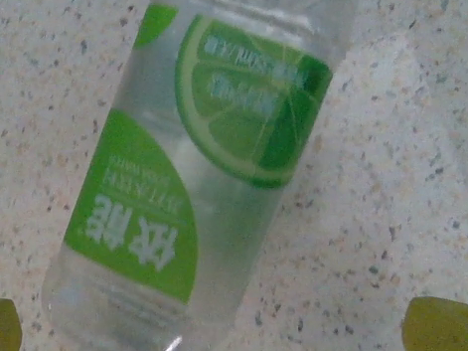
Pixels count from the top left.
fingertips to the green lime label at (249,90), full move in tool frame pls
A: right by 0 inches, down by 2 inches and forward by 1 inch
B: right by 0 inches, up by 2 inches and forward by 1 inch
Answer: B
